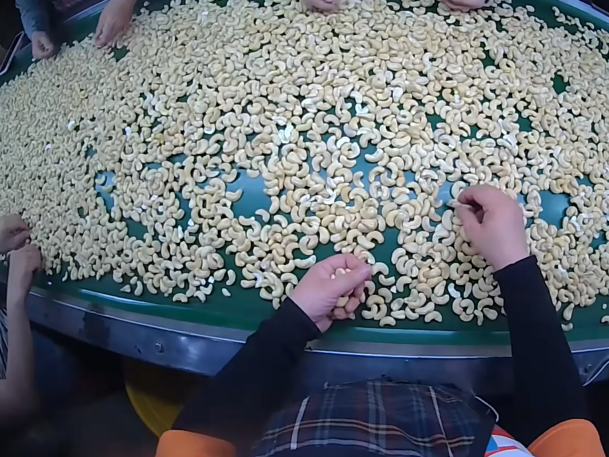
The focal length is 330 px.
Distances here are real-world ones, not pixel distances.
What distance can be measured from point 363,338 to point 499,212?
0.809 feet

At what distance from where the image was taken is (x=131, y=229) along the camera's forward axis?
19.70 inches

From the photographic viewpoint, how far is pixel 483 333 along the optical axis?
1.293ft

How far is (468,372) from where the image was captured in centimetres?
37.5

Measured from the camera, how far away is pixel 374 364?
39.4 centimetres

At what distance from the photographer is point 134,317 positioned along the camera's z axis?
458 mm

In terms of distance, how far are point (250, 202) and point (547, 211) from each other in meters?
0.45

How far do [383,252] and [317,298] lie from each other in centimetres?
12.1

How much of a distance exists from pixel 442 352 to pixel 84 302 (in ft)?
2.01

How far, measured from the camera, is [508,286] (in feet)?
1.06

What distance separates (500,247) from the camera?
1.055ft

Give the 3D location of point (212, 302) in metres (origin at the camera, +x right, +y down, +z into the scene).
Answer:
(-0.139, 0.105, 0.461)

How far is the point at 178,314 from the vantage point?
45.6cm

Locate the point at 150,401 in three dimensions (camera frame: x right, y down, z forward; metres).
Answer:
(-0.543, 0.546, 0.886)

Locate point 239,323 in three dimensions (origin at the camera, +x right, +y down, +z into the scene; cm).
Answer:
(-9.5, 13.1, 44.2)

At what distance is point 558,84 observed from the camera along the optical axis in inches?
15.76
